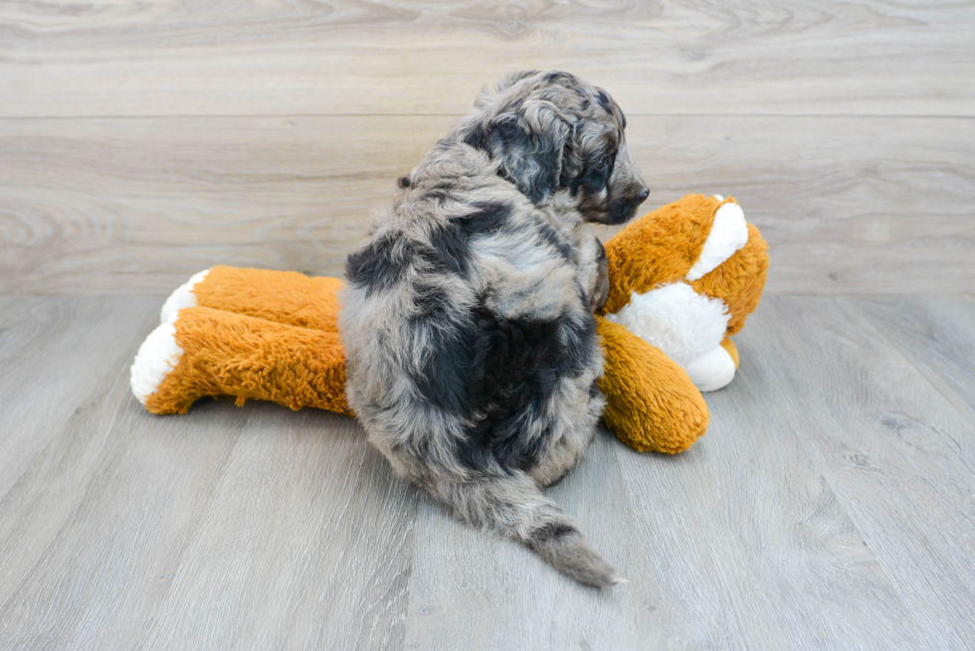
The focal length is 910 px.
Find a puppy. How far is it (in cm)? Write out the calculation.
Pixel: (494, 309)
Edges: (471, 520), (530, 71)
Size in the image = √((530 − 471)² + (520 − 71)²) = 453 px
True size ≈ 28.1 cm
Depth = focal length × true size / size in the image = 910 × 28.1 / 453 = 56.4 cm
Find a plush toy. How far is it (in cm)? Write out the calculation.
Pixel: (639, 329)
Edges: (136, 359), (753, 309)
Size in the image = √((753 − 136)² + (359 − 309)²) = 619 px
True size ≈ 45.7 cm
Depth = focal length × true size / size in the image = 910 × 45.7 / 619 = 67.2 cm
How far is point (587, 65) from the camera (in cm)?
81.4
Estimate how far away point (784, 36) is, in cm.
81.0
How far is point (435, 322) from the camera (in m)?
0.55
